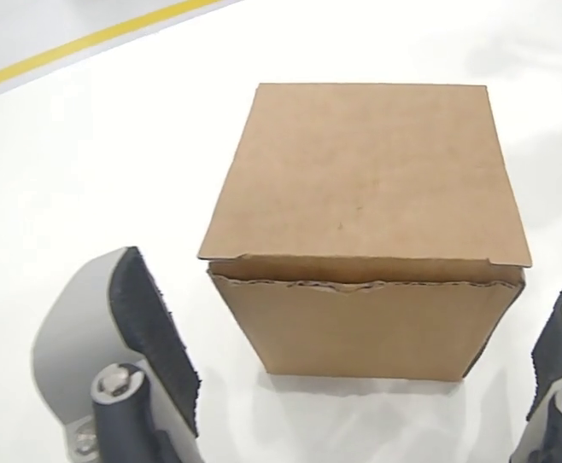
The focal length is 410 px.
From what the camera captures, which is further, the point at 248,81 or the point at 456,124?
the point at 248,81

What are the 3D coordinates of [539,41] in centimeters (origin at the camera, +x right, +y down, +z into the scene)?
(19.0, -14.3, 28.3)

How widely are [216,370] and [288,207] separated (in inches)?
3.85

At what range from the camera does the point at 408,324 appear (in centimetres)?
11.3

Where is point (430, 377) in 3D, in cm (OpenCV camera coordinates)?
(5.8, 5.7, 15.0)

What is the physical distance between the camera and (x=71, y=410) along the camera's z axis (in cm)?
8.3

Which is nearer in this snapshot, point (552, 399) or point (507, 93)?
point (552, 399)

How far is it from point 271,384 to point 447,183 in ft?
0.359

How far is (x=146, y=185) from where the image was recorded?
25.3 cm

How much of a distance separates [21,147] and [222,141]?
0.135 m

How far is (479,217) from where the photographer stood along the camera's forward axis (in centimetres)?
9.8

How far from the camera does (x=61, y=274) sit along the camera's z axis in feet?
0.731

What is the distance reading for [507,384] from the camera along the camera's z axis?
0.149m

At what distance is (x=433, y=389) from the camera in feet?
0.505

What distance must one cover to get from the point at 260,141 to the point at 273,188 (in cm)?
2.3

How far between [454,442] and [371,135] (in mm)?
117

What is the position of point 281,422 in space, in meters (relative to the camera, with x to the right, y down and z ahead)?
(0.000, 0.076, 0.158)

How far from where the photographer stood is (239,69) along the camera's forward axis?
0.311m

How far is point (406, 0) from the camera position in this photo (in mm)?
341

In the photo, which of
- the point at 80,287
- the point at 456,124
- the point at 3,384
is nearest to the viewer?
the point at 80,287

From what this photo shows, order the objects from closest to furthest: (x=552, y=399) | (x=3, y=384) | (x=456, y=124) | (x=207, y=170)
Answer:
(x=552, y=399) → (x=456, y=124) → (x=3, y=384) → (x=207, y=170)

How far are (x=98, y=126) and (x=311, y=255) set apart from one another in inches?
9.69
